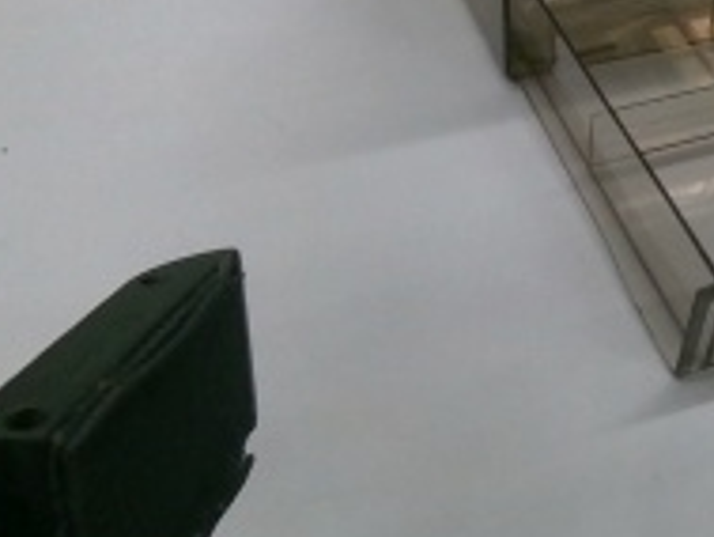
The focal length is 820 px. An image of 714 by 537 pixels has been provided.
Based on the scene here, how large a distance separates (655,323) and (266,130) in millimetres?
124

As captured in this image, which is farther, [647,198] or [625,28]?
[625,28]

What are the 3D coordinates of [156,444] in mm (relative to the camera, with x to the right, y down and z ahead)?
(-17, 16, 79)

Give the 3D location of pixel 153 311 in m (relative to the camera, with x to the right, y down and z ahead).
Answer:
(-0.019, 0.004, 0.084)

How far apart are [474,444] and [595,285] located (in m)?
0.049

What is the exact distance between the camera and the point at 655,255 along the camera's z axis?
0.173 meters

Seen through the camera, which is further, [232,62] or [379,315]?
[232,62]

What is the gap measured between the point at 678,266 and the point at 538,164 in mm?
62

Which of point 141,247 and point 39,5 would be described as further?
point 39,5

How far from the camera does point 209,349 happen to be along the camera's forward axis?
88 millimetres

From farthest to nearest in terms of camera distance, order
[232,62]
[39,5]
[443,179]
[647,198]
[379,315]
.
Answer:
[39,5] → [232,62] → [443,179] → [379,315] → [647,198]

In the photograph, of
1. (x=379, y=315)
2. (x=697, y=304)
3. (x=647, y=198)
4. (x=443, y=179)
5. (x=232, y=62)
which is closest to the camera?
(x=697, y=304)

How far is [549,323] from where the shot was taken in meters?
0.183

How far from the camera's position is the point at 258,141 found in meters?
0.239

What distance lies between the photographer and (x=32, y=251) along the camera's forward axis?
0.224 metres

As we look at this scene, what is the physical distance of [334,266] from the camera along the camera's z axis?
20.5cm

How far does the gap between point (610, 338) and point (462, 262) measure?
4.1cm

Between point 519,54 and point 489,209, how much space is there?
0.054 metres

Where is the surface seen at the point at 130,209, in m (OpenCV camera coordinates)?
(-0.058, -0.016, 0.229)

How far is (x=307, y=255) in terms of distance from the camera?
0.684 ft

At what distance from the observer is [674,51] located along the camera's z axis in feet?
0.781

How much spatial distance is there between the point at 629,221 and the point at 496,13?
0.261 feet

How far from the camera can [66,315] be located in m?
0.209
